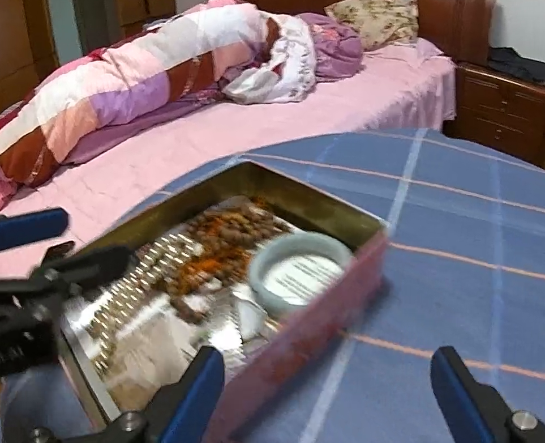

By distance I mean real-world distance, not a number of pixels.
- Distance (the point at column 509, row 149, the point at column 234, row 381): 1726 millimetres
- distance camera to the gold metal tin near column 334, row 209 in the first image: 238 millimetres
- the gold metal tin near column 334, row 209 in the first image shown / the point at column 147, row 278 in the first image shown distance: 138 millimetres
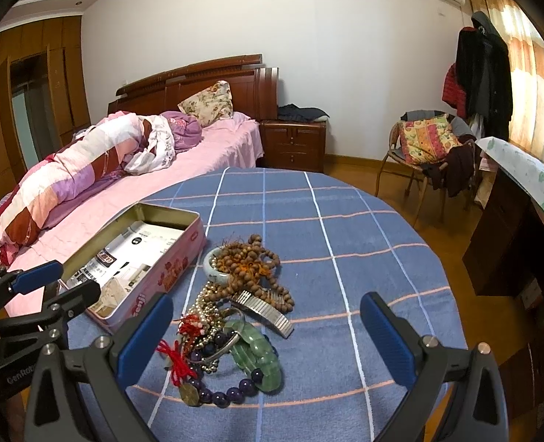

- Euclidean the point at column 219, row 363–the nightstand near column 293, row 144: 1732 millimetres
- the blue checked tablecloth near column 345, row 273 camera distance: 265 millimetres
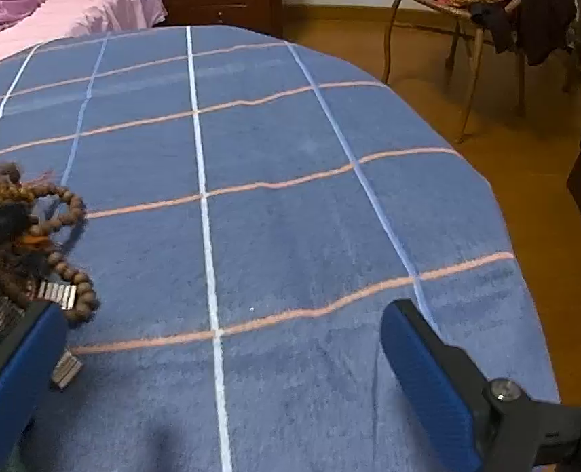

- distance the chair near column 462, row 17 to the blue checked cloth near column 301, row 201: 1119 millimetres
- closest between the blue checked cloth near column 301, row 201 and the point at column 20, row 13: The blue checked cloth near column 301, row 201
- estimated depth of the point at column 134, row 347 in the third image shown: 169 millimetres
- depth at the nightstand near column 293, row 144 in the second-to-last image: 1726 millimetres
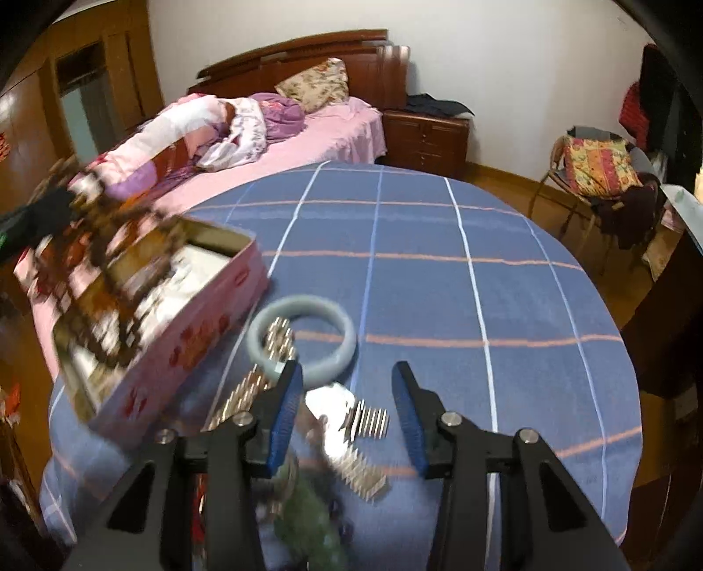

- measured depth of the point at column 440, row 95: 1366 millimetres
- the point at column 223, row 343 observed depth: 194 millimetres
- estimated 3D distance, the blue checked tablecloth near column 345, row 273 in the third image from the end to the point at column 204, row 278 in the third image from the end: 175 millimetres
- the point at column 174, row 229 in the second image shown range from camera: 336 millimetres
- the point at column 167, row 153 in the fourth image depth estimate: 704 millimetres
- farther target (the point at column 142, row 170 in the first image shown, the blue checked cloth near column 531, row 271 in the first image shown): The point at column 142, row 170 in the first image shown
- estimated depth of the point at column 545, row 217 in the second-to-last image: 1031 millimetres
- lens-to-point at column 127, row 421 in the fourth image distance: 125 millimetres
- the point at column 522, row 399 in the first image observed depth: 138 millimetres
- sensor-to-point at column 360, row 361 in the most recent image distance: 177 millimetres
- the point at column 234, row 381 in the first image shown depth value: 138 millimetres
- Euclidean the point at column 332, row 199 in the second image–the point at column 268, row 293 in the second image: 230 millimetres
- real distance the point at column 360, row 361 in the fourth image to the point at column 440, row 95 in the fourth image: 1986 millimetres
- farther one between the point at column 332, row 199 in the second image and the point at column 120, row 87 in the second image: The point at column 120, row 87 in the second image
